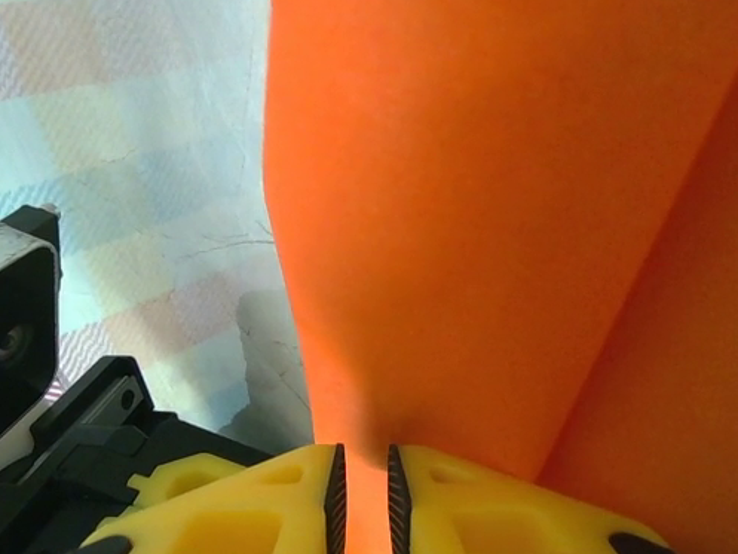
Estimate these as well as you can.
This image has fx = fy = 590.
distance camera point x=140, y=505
It's roughly 12.9 cm from the lens.
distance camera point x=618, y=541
It's roughly 6.2 cm from the lens.
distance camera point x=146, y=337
It's roughly 23.9 cm from the lens.
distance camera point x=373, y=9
It's roughly 6.5 cm from the lens.
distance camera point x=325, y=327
It's roughly 9.5 cm from the lens.
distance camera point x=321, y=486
It's roughly 7.5 cm from the lens.
